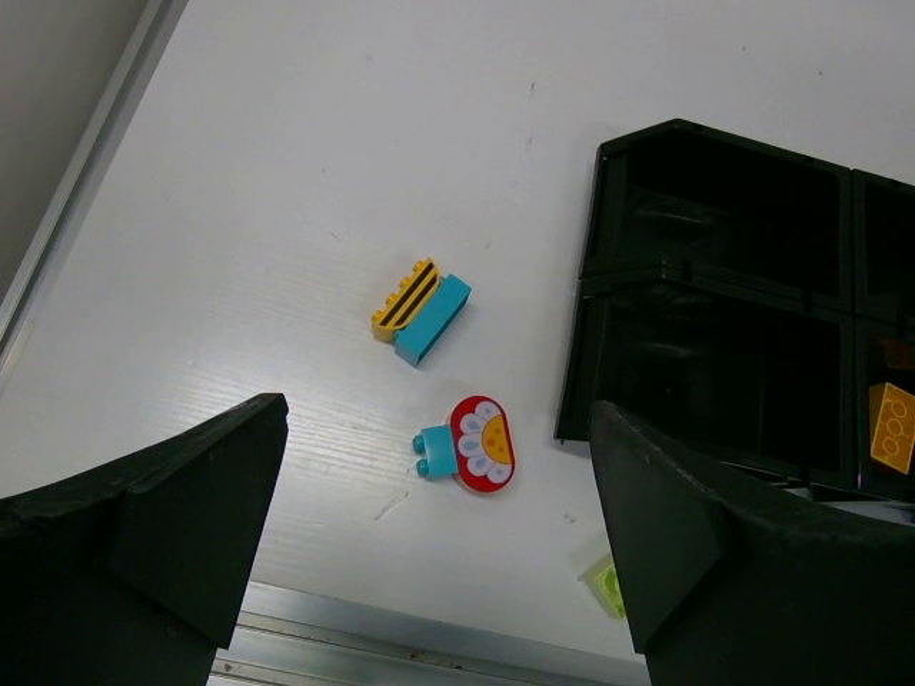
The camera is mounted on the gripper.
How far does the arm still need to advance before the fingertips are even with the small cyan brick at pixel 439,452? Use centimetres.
About 9.7 cm.
